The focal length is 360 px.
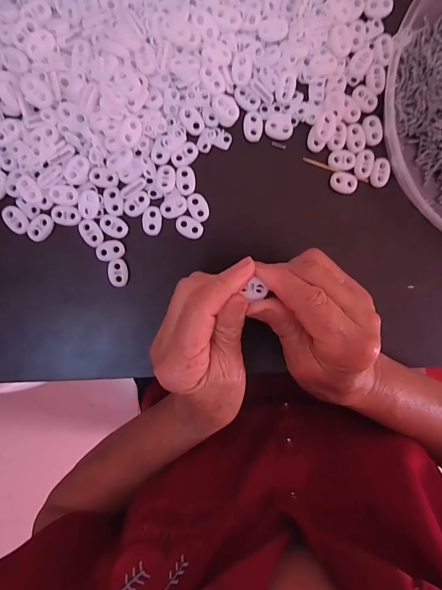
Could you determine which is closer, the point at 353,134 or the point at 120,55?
the point at 120,55

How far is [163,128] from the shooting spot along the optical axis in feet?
0.917

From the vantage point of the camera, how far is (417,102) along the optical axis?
28.5 cm

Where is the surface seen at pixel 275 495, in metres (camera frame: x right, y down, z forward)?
(0.037, 0.137, 0.244)

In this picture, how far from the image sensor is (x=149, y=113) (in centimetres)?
27.7

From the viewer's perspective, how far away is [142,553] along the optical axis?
228mm

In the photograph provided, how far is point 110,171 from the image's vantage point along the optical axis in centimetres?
28.2

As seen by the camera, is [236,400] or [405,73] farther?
[405,73]

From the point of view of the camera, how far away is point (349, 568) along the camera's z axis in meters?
0.181

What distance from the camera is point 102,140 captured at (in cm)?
27.3

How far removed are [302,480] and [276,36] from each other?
33.0 centimetres

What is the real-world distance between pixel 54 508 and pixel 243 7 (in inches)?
17.33

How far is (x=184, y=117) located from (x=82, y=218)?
113 mm

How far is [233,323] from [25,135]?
0.211m

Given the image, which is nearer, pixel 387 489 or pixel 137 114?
pixel 387 489

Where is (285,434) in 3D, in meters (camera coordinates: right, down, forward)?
(0.052, 0.112, 0.287)

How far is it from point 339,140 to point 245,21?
0.374ft

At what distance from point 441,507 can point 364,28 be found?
0.354 metres

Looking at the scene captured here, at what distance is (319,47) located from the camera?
10.98 inches

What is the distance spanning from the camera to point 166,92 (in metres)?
0.276

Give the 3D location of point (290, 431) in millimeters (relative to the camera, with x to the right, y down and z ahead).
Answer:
(57, 111, 291)
